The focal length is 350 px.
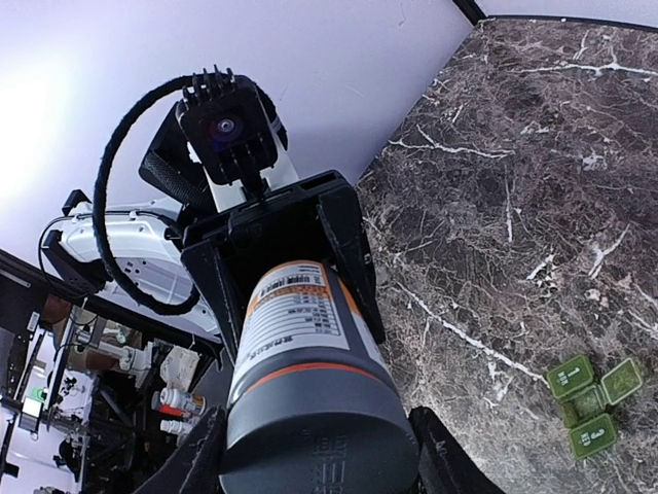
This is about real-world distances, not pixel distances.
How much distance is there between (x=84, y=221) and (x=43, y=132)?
0.35m

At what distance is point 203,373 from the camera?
34.48 inches

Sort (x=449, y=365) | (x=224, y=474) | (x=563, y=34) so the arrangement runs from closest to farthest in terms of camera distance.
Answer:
(x=224, y=474), (x=449, y=365), (x=563, y=34)

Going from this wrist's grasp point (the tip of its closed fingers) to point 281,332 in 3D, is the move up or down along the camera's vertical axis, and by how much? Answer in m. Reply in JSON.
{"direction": "up", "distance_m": 0.027}

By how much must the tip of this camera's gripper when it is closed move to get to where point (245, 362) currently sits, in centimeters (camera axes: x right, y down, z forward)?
(-2.2, -1.8, 0.6)

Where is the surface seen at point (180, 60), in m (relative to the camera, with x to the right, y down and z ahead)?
(-0.246, -0.332, 0.531)

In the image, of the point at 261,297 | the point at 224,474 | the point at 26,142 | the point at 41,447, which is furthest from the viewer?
the point at 41,447

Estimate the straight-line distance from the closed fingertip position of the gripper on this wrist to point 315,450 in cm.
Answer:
2.2

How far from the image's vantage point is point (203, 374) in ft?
2.86

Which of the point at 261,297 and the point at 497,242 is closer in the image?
the point at 261,297

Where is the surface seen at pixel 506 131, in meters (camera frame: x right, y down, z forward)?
(0.267, -0.166, 0.436)

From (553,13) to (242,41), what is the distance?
1.837ft

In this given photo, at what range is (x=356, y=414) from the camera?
0.07m

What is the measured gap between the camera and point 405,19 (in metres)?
0.60

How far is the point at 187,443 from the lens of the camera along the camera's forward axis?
7.1cm

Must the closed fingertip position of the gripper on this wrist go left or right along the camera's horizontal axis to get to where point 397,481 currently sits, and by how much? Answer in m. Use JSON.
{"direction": "right", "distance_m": 0.020}

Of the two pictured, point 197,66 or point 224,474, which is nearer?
point 224,474

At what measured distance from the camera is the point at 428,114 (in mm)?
598

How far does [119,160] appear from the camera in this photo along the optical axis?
1.892 feet

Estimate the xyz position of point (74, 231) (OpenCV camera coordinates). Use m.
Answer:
(-0.283, -0.020, 0.340)

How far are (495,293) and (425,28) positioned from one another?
575 mm

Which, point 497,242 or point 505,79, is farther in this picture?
point 505,79

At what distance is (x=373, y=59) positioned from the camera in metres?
0.63

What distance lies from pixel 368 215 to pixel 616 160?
0.41 metres

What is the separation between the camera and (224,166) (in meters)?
0.15

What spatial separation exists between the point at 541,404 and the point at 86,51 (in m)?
0.82

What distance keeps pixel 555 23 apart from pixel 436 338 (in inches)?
21.56
